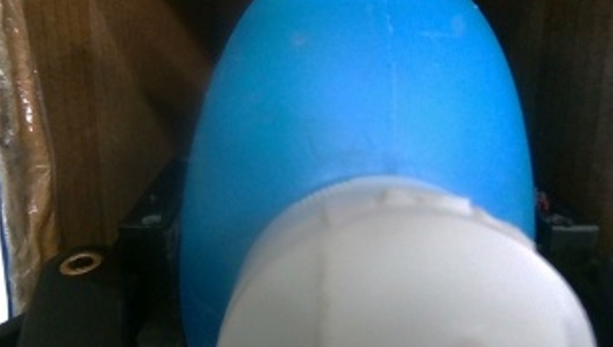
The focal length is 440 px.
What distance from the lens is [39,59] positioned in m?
0.060

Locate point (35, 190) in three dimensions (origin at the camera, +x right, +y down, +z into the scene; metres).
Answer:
(-0.039, 0.002, 0.062)

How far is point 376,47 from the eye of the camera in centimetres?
6.3

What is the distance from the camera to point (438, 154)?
2.50 inches

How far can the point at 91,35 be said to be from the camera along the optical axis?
0.075 m

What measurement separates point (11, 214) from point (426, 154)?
0.197 feet

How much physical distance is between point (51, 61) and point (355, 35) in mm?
45

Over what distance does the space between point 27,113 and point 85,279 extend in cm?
2.5

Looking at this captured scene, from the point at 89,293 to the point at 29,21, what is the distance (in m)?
0.039

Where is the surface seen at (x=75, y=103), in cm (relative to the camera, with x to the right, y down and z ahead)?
(-3.8, -1.1, 7.0)

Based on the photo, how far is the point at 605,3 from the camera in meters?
0.073

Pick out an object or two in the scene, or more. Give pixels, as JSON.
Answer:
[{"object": "white cap", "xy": [406, 295]}]

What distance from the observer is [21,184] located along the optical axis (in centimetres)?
6.0

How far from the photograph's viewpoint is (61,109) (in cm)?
6.6

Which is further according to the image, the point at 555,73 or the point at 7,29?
the point at 555,73

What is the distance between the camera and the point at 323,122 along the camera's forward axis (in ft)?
0.203

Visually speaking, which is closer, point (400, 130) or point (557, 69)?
point (400, 130)

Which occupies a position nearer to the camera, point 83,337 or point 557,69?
point 83,337
